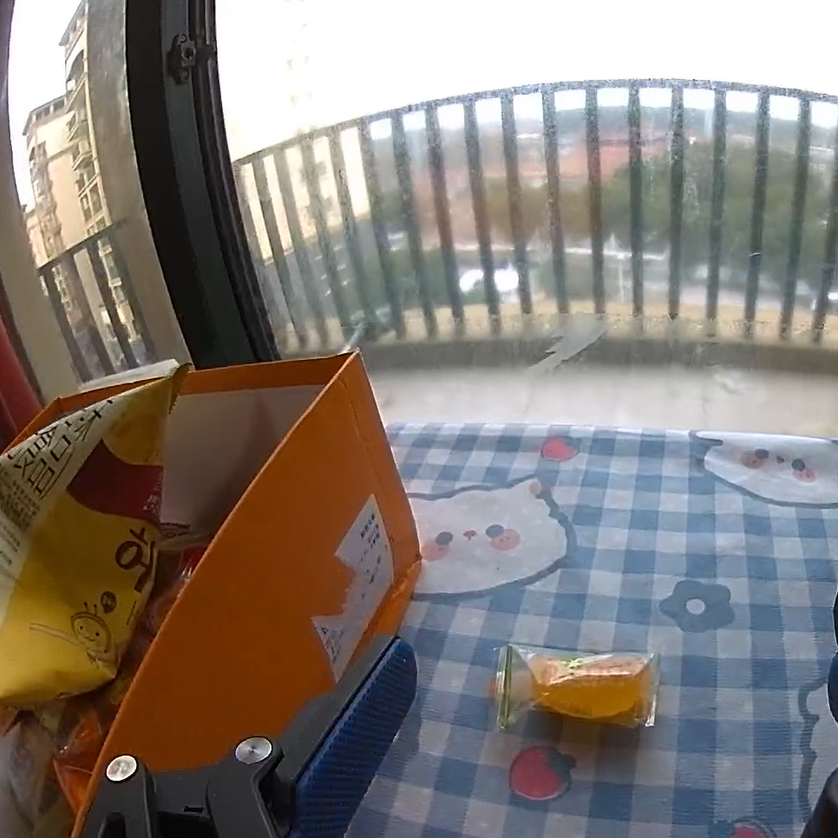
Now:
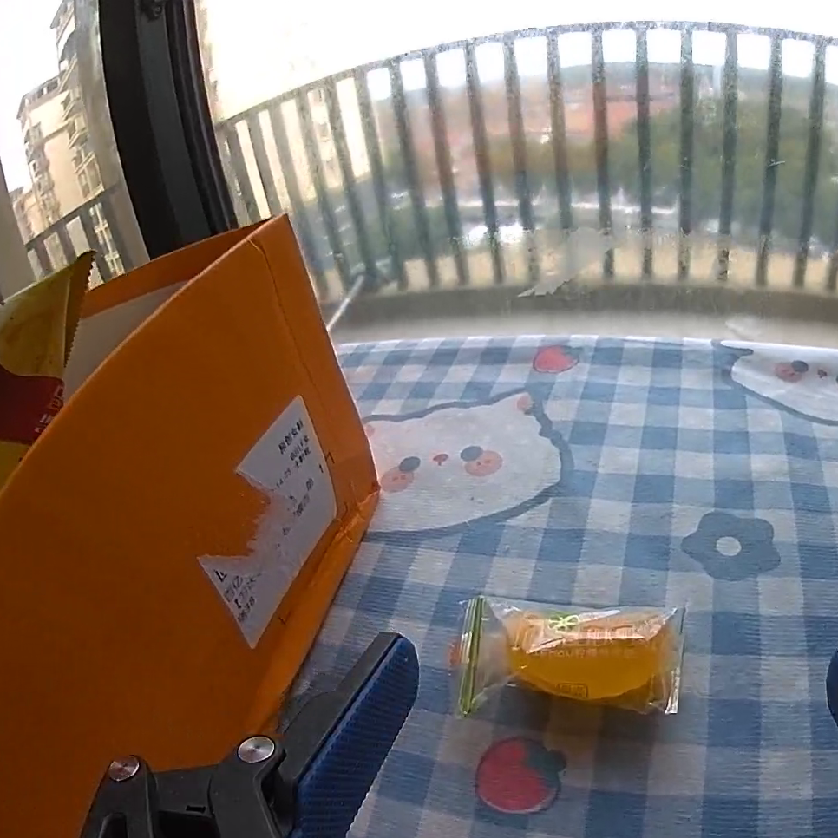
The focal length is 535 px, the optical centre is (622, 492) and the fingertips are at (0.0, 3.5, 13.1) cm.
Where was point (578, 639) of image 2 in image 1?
[584, 675]
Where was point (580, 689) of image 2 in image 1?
[585, 710]
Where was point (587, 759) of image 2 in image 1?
[590, 761]
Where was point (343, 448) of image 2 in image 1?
[399, 530]
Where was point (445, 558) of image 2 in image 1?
[479, 615]
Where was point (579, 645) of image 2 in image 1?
[584, 679]
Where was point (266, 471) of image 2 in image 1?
[353, 553]
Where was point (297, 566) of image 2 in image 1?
[367, 620]
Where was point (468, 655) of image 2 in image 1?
[503, 687]
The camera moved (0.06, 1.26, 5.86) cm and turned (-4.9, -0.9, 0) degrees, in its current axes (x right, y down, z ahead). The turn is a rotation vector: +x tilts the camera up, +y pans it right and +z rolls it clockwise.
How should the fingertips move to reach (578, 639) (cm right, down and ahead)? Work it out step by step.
Match in image 1: (584, 675)
Lens distortion: small
Without the rotation = (584, 675) rotated by (4.9, 0.9, 0) degrees = (593, 625)
Shift in x = 593 − 578 = 15 px
Pixels from centre = 593 − 622 = -29 px
Depth = (focal length × move right − pixels from centre × move ahead) / shift = (535 × 0.06 − (-29) × 5.86) / 15 = (32.1 − (-169.94)) / 15 = 202.04 / 15 = 13.5 cm
Right of the camera = (x − centre x) × depth / focal length = (578 − 622) × 13.5 / 535 = -1.1 cm
Down from the camera = (y − centre y) × depth / focal length = (639 − 492) × 13.5 / 535 = 3.7 cm
From the fingertips = (right, down, depth) − fingertips = (-1.1, 3.7, 13.5) − (0.0, 3.5, 13.1) = (-1.1, 0.2, 0.4) cm
Would the fingertips close on that exact spot? yes
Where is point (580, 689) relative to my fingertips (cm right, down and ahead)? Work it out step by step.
Match in image 1: (585, 710)
Lens distortion: too large to triangulate
Depth ≈ 13.1 cm
Right of the camera ≈ -1.1 cm
Down from the camera ≈ 5.0 cm
From the fingertips = (right, down, depth) − fingertips = (-1.1, 5.0, 13.1) − (0.0, 3.5, 13.1) = (-1.1, 1.5, 0.0) cm
Would the fingertips close on that exact spot? maybe
